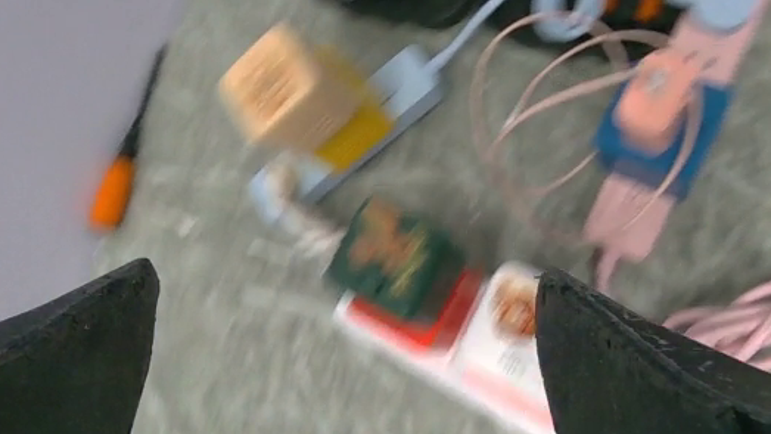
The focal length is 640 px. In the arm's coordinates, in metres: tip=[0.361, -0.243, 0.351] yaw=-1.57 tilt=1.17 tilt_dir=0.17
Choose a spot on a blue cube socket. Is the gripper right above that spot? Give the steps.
Blue cube socket: pixel (644, 167)
Spot straight below the gripper: (496, 323)
Gap right in the picture ≈ 0.077 m
Gap up in the picture ≈ 0.092 m
Picture right, in the arm's axes = (cos(yaw), sin(yaw)) = (cos(-1.57), sin(-1.57)) = (0.001, -1.000)
Picture up, in the arm's axes = (-sin(yaw), cos(yaw)) = (1.000, 0.001)
Move = gap right × picture right + gap up × picture up = 0.077 × (0.001, -1.000) + 0.092 × (1.000, 0.001) = (0.092, -0.077) m
Target = tip + move = (0.361, -0.243) + (0.092, -0.077) = (0.453, -0.320) m
Length of the move = √(0.092² + (-0.077)²) = 0.120 m
Lined up (within 0.02 m)? 0.120 ≥ 0.02, so no
